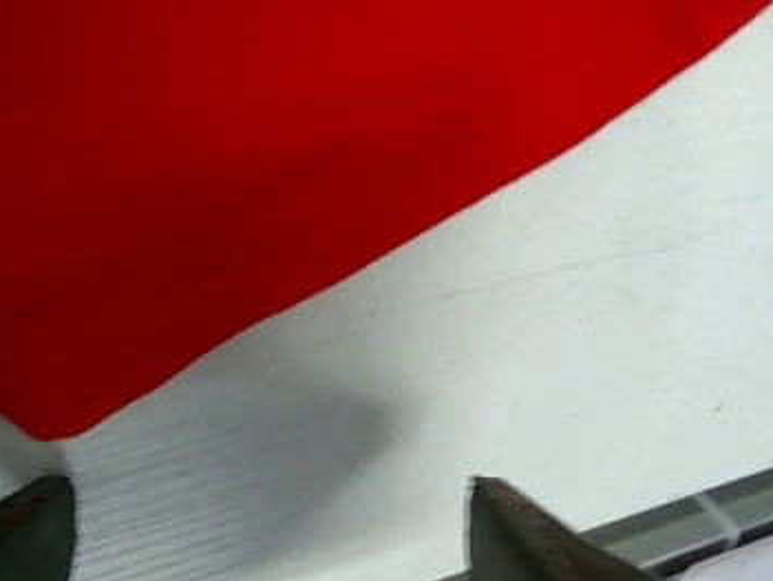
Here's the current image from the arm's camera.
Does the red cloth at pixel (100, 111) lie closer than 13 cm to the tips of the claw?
yes

